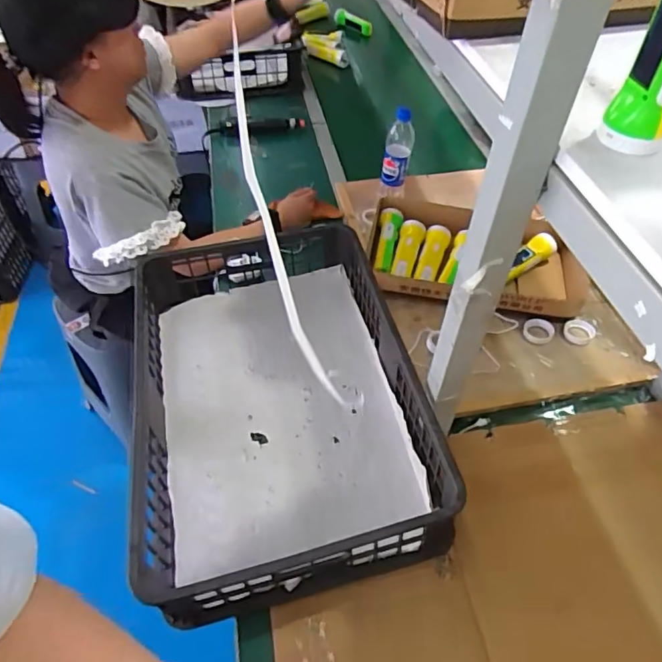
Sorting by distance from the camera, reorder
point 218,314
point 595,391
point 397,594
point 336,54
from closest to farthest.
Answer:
point 397,594, point 595,391, point 218,314, point 336,54

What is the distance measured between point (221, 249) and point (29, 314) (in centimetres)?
140.4

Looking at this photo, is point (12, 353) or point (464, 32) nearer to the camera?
point (464, 32)

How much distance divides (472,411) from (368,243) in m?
0.447

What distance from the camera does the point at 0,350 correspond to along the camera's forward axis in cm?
192.4

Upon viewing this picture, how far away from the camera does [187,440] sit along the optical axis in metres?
0.842

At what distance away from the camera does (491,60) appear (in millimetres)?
557

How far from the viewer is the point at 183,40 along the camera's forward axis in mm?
1071

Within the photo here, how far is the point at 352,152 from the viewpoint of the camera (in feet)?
6.970

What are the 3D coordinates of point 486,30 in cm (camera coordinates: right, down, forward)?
(17.2, -33.3, 56.8)

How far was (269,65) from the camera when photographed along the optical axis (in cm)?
158.2

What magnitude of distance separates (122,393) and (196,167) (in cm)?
96.0

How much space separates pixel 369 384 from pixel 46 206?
2.045 meters

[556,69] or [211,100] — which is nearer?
[556,69]

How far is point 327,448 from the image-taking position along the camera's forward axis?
816 millimetres

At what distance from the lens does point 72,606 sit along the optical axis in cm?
42.4

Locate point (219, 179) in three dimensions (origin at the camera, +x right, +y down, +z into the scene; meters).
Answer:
(-0.282, -0.386, 1.329)

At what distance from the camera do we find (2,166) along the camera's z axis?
82.08 inches

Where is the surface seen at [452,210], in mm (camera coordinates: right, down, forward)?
(256, -253, 1094)

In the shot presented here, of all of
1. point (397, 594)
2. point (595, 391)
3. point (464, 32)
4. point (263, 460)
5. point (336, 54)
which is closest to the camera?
point (464, 32)

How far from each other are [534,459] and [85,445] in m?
1.434

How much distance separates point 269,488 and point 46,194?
6.843ft

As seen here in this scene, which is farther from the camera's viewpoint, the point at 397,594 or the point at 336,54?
the point at 336,54
